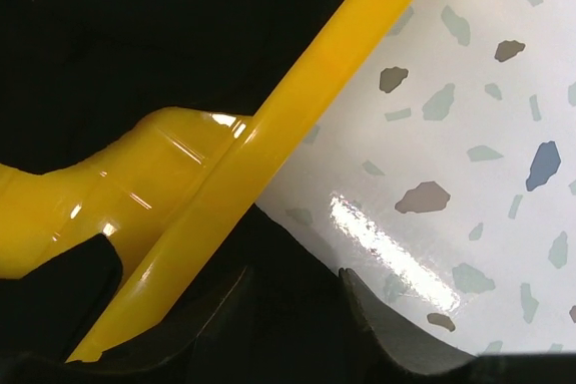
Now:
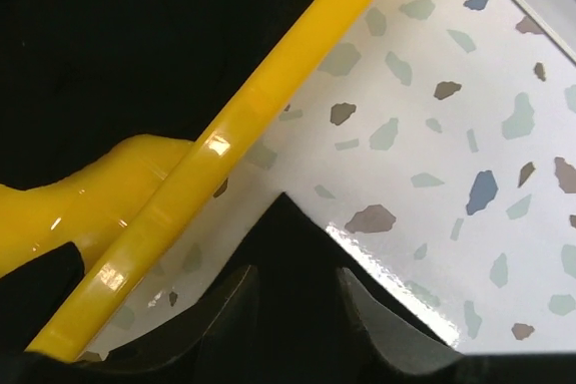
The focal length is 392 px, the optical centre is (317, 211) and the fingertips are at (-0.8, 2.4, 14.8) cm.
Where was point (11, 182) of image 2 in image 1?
[24, 166]
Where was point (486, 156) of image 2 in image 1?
[549, 126]
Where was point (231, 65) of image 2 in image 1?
[281, 24]
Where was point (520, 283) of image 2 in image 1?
out of view
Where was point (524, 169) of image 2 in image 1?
out of view
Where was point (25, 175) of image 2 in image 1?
[38, 157]
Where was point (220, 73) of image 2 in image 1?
[267, 34]
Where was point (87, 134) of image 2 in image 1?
[109, 108]
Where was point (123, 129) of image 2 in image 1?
[149, 102]
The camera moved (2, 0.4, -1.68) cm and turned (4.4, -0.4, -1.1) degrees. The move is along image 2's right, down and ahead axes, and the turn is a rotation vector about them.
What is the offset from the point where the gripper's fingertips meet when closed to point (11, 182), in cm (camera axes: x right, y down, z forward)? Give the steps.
Match in image 1: (24, 166)
Lens distortion: small
Without the rotation = (24, 166) rotated by (-4.4, 0.4, 1.1) degrees = (31, 191)
Disparity in x = 31 − 11 = 20 px
Pixels from centre = 31 − 317 = -286 px
Depth = (focal length × move right − pixels from centre × move ahead) ÷ disparity = (392 × 2 − (-286) × (-1.68)) ÷ 20 = (784 − 480.48) ÷ 20 = 303.52 ÷ 20 = 15.2 cm
Right of the camera = (x − centre x) × depth ÷ focal length = (11 − 317) × 15.2 ÷ 392 = -11.9 cm
Down from the camera = (y − centre y) × depth ÷ focal length = (182 − 211) × 15.2 ÷ 392 = -1.1 cm
Offset = (right, down, depth) − fingertips = (-11.9, -1.1, 15.2) − (-0.8, 2.4, 14.8) = (-11.1, -3.5, 0.4) cm
Between the fingers? no
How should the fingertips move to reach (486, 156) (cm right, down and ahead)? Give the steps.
Match in image 1: (549, 126)
Lens distortion: small
Without the rotation = (549, 126) rotated by (-4.4, 0.4, 1.1) degrees = (551, 161)
Disparity in x = 551 − 486 = 65 px
Pixels from centre = 551 − 317 = 234 px
Depth = (focal length × move right − pixels from centre × move ahead) ÷ disparity = (392 × 2 − 234 × (-1.68)) ÷ 65 = (784 − (-393.12)) ÷ 65 = 1177.12 ÷ 65 = 18.1 cm
Right of the camera = (x − centre x) × depth ÷ focal length = (486 − 317) × 18.1 ÷ 392 = 7.8 cm
Down from the camera = (y − centre y) × depth ÷ focal length = (156 − 211) × 18.1 ÷ 392 = -2.5 cm
Offset = (right, down, depth) − fingertips = (7.8, -2.5, 18.1) − (-0.8, 2.4, 14.8) = (8.6, -4.9, 3.3) cm
Between the fingers? no
